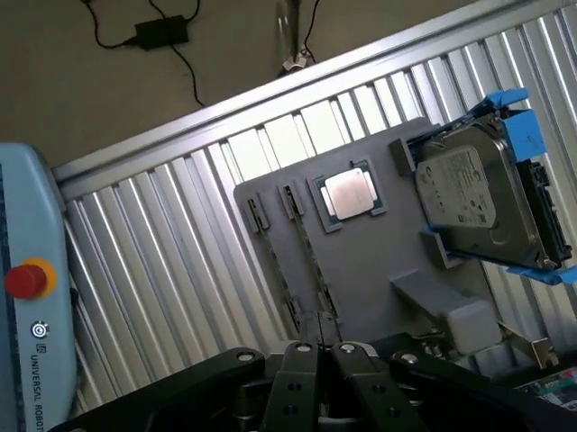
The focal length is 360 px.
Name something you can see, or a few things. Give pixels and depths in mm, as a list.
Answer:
- slatted bench (181, 271): 367 mm
- grey holder (379, 261): 355 mm
- ram (306, 256): 356 mm
- processor (351, 193): 339 mm

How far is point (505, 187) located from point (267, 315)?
0.247m

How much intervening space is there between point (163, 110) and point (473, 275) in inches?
44.28

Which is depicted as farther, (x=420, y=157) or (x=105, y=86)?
(x=105, y=86)

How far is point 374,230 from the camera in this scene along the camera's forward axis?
354mm

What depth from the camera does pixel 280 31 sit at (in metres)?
1.180

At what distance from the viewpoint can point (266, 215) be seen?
1.151 feet

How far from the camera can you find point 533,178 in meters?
0.203

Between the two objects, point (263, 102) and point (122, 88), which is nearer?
point (263, 102)

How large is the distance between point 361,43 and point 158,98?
71.5cm

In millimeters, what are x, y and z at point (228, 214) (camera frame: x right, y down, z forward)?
(-61, -6, 366)

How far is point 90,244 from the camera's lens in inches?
14.49

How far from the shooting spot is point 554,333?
364 mm

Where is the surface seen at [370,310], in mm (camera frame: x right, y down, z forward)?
(83, 90, 356)

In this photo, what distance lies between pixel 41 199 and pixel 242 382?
1.031 ft

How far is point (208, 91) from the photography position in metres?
1.187

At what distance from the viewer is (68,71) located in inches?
47.52

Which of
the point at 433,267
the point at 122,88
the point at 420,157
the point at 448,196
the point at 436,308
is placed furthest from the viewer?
the point at 122,88
